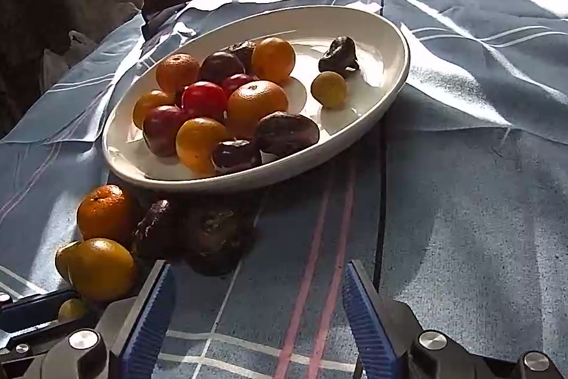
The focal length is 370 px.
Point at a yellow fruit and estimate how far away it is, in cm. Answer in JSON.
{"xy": [101, 265], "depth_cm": 18.9}
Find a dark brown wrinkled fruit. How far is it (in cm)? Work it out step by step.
Pixel: (239, 153)
Edges: (212, 160), (259, 150)
Size in the image = sqrt((259 - 212)**2 + (160 - 150)**2) = 48 px
Actual size ~ 2.9 cm
Depth = focal length * actual size / size in the image = 370 * 2.9 / 48 = 22.4 cm
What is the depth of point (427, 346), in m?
0.073
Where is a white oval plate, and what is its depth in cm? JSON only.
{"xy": [310, 28], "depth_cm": 34.9}
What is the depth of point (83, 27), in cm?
145.8
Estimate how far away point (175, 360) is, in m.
0.164
